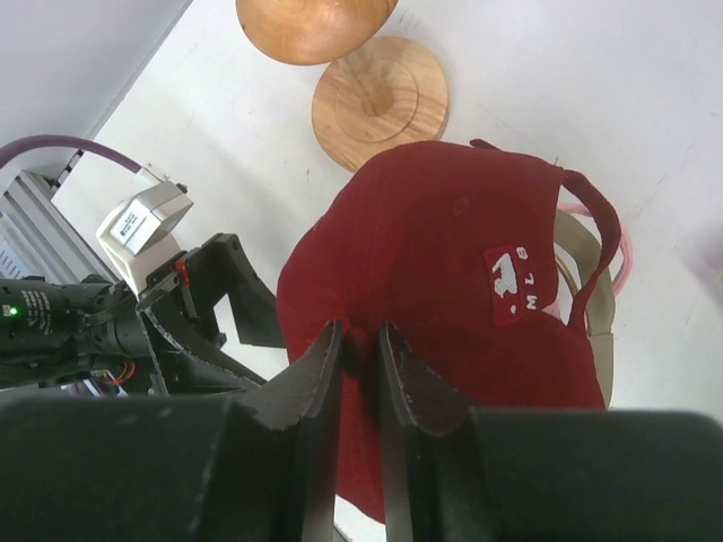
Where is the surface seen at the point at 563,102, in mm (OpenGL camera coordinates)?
(204, 179, -446)

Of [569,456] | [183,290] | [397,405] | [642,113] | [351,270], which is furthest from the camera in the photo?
[642,113]

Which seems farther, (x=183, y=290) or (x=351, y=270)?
(x=183, y=290)

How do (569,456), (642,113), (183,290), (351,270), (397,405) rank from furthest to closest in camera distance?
(642,113) → (183,290) → (351,270) → (397,405) → (569,456)

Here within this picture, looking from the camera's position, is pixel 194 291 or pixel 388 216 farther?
pixel 194 291

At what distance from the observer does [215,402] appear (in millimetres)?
35

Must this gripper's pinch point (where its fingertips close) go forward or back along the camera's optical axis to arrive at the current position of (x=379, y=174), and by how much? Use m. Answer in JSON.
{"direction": "forward", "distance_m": 0.030}

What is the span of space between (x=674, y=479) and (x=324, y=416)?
0.06 meters

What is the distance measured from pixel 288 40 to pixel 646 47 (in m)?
0.36

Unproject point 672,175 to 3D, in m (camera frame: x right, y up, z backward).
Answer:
(0.295, 0.097, -0.415)

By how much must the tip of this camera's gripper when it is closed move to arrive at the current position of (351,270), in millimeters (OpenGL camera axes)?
(-3, 20, -11)

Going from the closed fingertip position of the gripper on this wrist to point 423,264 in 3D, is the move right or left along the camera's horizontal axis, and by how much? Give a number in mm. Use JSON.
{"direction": "right", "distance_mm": 25}

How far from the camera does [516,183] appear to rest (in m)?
0.20

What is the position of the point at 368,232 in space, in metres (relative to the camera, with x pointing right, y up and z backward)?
(0.002, 0.017, -0.165)

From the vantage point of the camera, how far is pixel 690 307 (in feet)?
1.33

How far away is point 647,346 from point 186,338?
15.90 inches

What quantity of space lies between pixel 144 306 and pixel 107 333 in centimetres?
7.6

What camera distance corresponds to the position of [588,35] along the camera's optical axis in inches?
17.51

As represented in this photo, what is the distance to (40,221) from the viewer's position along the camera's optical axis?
0.62 meters

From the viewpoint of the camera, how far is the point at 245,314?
0.38m

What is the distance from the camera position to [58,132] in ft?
2.11

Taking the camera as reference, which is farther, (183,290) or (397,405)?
(183,290)

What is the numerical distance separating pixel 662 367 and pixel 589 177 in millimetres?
193

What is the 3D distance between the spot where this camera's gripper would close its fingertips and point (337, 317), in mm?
10

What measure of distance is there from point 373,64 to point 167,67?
345mm

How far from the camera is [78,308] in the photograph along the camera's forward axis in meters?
0.31

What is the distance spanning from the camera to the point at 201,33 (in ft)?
1.89
